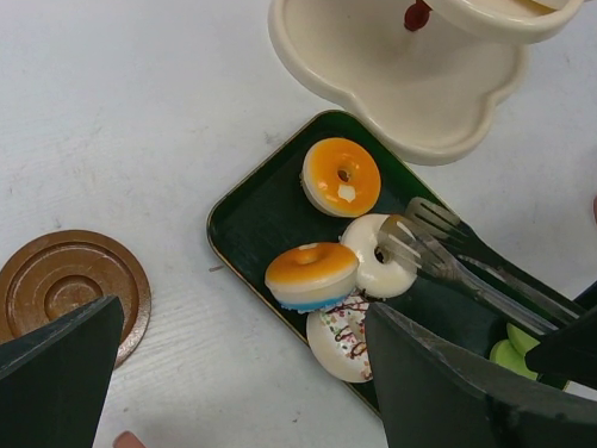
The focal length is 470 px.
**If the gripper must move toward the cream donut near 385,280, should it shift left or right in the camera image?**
right

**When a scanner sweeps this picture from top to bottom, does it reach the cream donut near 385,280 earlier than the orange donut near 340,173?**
no

